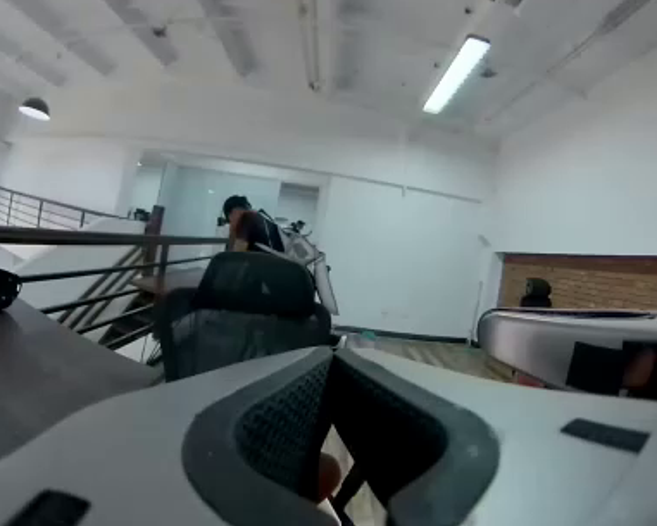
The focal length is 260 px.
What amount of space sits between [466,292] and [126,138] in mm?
6052

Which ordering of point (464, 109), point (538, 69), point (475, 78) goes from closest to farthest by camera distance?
point (538, 69) < point (475, 78) < point (464, 109)

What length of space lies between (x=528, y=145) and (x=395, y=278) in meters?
2.69

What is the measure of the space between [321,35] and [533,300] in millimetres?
3370

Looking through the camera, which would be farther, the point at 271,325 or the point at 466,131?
the point at 466,131

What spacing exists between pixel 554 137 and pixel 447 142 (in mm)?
1526

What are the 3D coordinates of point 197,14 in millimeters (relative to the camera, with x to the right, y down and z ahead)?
(-1640, -2953, 2108)

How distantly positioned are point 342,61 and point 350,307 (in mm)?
3337

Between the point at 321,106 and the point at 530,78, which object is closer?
the point at 530,78

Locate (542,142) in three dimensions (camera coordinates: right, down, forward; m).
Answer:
(2.801, -1.470, 2.578)

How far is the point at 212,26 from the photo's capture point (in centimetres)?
213.1

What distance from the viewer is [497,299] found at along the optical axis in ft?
11.57

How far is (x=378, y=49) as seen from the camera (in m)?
2.35

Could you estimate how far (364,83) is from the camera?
3065mm

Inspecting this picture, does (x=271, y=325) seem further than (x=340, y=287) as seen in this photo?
No

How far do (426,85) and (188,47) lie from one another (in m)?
3.50

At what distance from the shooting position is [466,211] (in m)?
3.58

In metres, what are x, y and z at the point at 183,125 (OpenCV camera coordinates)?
(-2.327, -2.123, 3.451)

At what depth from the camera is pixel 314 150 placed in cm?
350.0

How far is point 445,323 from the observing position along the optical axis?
12.190 feet

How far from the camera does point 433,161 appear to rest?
3.50 m

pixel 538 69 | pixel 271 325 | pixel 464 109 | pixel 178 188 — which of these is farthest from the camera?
pixel 178 188

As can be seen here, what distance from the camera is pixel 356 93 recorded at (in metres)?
3.33
